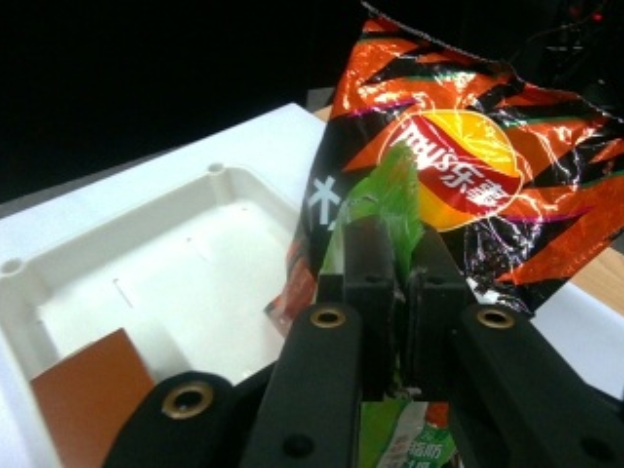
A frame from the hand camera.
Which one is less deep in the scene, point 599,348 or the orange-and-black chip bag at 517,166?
The orange-and-black chip bag at 517,166
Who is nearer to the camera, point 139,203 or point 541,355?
Point 541,355
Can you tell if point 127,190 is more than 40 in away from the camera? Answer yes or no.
No
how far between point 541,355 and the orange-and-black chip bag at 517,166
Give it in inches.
Roughly 4.9 in
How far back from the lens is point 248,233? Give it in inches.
Roughly 14.4 in
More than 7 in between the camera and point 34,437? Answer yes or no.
Yes
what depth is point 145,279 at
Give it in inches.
Roughly 13.3 in
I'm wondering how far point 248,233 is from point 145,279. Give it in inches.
Roughly 3.5 in
